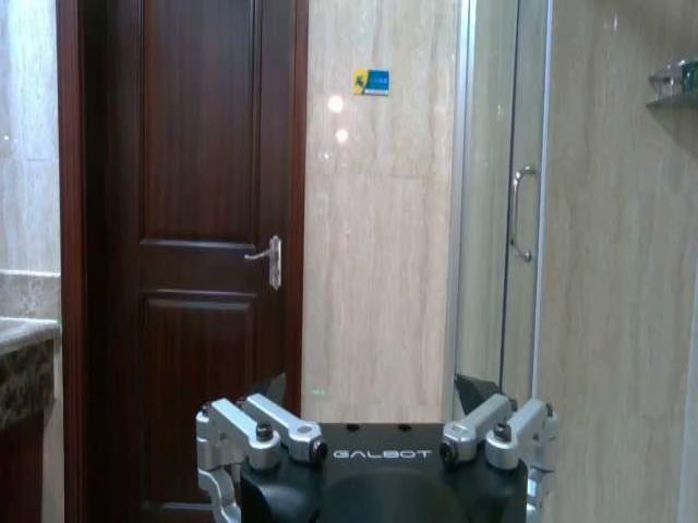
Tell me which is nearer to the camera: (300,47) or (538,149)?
(538,149)

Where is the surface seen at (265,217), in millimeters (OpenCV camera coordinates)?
(-334, -139, 1341)

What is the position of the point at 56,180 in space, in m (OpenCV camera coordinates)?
(-1.037, -0.223, 1.217)

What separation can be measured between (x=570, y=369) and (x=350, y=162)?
100.1 centimetres

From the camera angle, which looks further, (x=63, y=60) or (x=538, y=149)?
(x=63, y=60)

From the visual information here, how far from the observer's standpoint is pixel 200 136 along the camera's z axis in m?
1.32

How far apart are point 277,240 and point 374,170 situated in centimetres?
41.5

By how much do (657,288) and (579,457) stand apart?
55.4cm

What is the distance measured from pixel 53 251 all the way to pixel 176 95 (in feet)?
1.94

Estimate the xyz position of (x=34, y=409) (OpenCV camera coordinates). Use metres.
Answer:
(-1.053, 0.356, 1.152)

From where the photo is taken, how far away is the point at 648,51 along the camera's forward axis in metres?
1.27

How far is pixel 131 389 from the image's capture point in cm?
133.9

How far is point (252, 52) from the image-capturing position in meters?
1.32

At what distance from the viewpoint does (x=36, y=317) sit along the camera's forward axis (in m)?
1.21

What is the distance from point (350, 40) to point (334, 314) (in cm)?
72.9

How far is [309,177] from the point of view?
124.6 cm

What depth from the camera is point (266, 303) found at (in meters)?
1.35

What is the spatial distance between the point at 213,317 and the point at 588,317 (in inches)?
55.61

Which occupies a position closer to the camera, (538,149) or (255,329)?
(538,149)

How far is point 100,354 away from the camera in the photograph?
1.30 metres

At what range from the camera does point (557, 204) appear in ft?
4.22
